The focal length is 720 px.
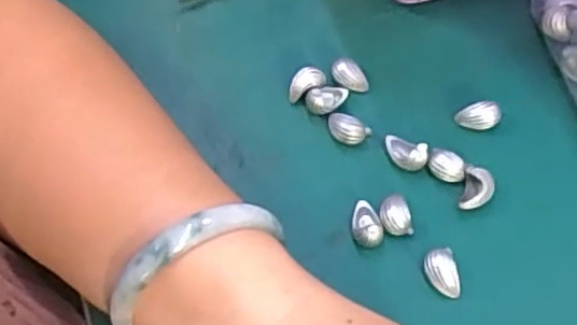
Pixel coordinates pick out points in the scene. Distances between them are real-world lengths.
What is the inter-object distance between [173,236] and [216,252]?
0.050 feet

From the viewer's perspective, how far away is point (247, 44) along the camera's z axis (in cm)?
36.3

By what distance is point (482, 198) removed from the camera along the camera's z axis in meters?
0.313

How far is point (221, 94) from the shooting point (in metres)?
0.348

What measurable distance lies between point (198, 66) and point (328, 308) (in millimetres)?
169

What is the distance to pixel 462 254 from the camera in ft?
1.023

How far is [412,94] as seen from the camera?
34.4 cm

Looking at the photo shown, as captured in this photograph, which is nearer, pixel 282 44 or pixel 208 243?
pixel 208 243

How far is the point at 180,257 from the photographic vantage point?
0.236 metres

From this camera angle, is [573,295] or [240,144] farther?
[240,144]

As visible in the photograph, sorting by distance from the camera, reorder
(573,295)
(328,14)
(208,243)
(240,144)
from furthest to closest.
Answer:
(328,14)
(240,144)
(573,295)
(208,243)

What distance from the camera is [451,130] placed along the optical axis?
33.8cm

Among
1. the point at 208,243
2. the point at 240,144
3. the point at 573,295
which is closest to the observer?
the point at 208,243

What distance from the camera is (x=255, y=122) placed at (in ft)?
1.120

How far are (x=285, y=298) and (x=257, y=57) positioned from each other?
0.533 ft

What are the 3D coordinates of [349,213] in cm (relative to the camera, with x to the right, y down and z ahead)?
(2.6, 2.2, 31.6)

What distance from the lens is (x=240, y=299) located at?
22.8cm

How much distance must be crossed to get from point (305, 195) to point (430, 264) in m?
0.061

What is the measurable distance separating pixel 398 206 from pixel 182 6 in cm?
15.5

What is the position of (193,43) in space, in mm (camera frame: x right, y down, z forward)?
(-49, -61, 364)

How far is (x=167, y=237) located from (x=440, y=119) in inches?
6.19

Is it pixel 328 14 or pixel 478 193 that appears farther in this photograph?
pixel 328 14

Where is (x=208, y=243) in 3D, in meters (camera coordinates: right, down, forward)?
(-0.026, 0.027, 0.237)
